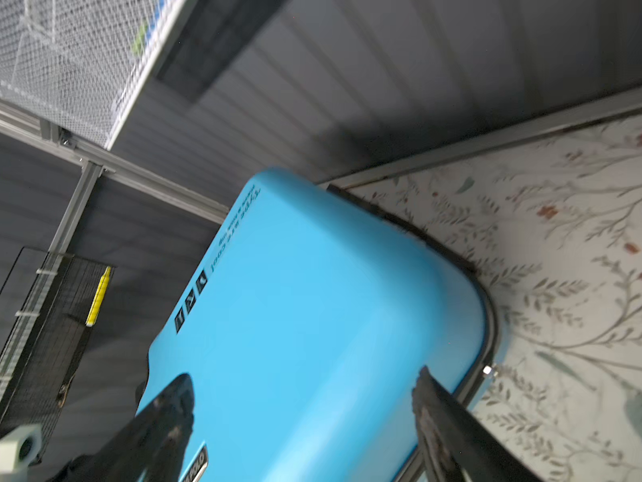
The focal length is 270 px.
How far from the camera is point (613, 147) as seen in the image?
275 millimetres

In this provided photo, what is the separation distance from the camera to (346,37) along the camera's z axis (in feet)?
0.952

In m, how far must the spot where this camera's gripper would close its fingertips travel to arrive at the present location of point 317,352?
0.085

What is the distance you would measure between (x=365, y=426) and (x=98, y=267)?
0.766 meters

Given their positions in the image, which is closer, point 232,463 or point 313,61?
point 232,463

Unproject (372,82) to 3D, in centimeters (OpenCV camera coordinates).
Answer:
(6.2, -18.7, 33.8)

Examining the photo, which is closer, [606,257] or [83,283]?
[606,257]

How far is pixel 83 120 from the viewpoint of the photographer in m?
0.281

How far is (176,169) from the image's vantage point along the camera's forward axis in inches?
27.13

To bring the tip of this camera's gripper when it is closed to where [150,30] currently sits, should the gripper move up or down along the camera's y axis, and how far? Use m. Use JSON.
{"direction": "up", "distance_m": 0.179}

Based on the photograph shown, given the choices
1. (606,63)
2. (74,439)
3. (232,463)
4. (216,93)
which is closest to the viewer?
(232,463)

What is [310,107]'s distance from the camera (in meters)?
0.397

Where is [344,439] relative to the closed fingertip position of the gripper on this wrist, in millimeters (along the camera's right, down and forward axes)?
(20, 59, 65)

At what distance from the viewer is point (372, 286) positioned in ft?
0.554

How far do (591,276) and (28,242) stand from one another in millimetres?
971

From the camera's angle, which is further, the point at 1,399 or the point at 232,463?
the point at 1,399

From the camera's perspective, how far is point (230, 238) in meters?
0.314

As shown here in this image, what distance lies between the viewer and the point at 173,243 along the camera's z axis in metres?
0.805

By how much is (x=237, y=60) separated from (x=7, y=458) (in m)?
0.478

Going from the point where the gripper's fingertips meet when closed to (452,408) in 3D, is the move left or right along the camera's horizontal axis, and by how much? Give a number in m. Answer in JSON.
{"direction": "right", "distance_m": 0.044}

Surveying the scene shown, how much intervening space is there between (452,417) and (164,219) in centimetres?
88.5

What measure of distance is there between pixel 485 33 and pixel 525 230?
19.1 cm

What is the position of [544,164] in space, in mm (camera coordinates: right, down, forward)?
(244, -80, 310)

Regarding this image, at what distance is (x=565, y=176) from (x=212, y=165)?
0.630m

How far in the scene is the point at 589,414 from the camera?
0.779 ft

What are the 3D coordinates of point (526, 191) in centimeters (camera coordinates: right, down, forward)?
(22.8, -5.2, 31.4)

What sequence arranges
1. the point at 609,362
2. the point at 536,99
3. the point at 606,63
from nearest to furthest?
the point at 609,362 → the point at 606,63 → the point at 536,99
